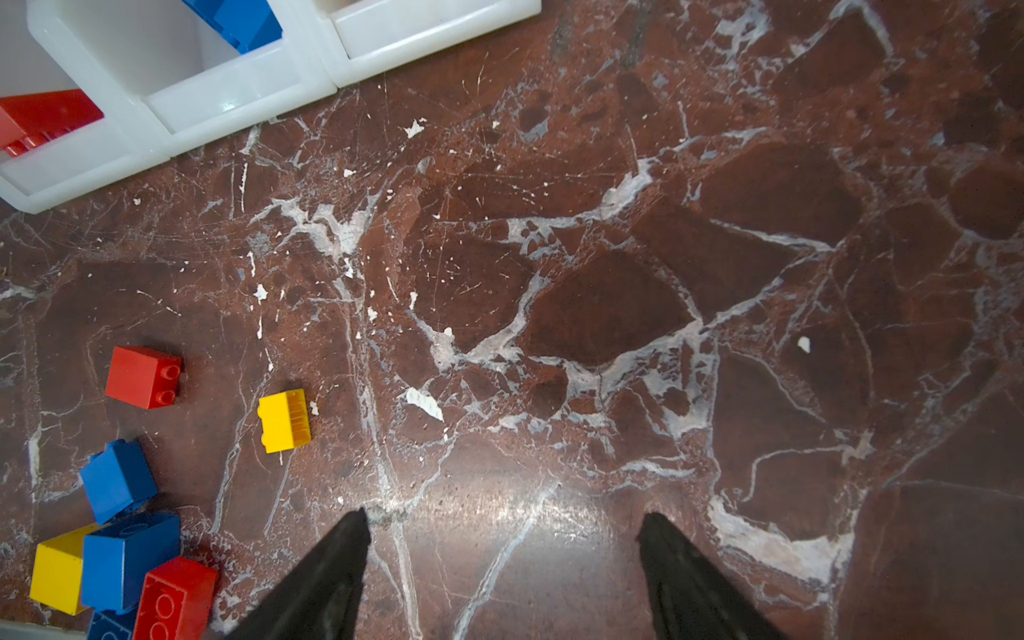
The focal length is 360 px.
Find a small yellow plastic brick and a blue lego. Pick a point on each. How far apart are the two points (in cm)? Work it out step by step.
Small yellow plastic brick: pixel (282, 414), depth ≈ 21.5 cm
Blue lego: pixel (119, 483), depth ≈ 23.4 cm
Difference across the image ≈ 12.7 cm
Depth difference = 23.4 − 21.5 = 1.9 cm
Distance = √(difference across the image² + depth difference²) = √(12.7² + 1.9²) = 12.8 cm
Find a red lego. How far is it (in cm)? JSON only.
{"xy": [144, 369], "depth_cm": 23.6}
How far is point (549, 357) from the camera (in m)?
0.203
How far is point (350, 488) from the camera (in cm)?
22.1
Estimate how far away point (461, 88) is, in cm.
22.0
